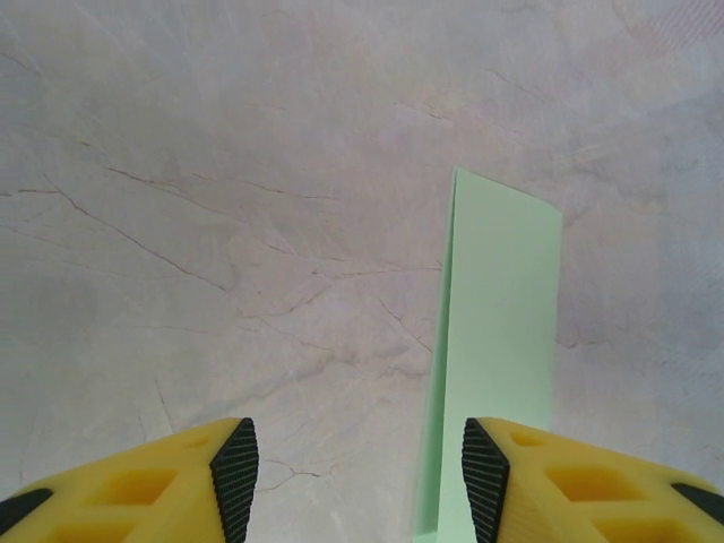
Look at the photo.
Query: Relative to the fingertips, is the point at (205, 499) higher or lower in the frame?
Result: lower
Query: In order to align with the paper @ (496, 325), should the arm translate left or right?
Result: right
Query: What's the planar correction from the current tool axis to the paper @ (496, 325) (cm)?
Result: right 7.8, then down 6.2
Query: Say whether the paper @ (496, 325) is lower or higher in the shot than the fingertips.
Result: higher
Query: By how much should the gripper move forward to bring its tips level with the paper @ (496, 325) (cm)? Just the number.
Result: 14.1
